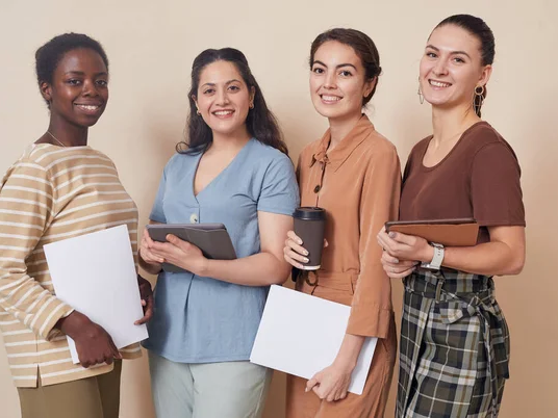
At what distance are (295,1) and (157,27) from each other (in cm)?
57

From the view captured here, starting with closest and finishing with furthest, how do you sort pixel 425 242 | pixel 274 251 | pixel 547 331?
pixel 425 242, pixel 274 251, pixel 547 331

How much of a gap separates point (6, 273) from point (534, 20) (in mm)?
2017

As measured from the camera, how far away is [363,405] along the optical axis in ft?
5.31

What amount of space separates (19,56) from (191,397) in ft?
5.09

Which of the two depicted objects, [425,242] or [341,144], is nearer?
[425,242]

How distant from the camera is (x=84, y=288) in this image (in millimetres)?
1530

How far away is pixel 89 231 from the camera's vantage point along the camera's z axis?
1575 millimetres

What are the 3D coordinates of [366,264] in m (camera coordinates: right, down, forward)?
(0.22, 0.14, 1.56)

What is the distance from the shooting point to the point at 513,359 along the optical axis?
247 cm

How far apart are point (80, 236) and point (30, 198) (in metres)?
0.15

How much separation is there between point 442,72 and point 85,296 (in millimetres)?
1043

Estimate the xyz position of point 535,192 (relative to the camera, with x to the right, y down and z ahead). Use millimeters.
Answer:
(981, -62, 2373)

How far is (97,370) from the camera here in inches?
61.5

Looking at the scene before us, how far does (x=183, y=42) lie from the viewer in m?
2.55

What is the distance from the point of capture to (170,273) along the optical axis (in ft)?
5.73

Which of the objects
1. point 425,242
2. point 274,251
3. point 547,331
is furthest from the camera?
point 547,331

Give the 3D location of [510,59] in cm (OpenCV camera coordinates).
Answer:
(88, -57, 236)

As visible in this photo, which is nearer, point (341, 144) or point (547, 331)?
point (341, 144)

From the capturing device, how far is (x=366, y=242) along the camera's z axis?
1.56 meters

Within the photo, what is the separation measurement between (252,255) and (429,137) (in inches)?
23.0

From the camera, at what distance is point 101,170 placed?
5.52 ft

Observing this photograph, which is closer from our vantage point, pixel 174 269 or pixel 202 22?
pixel 174 269
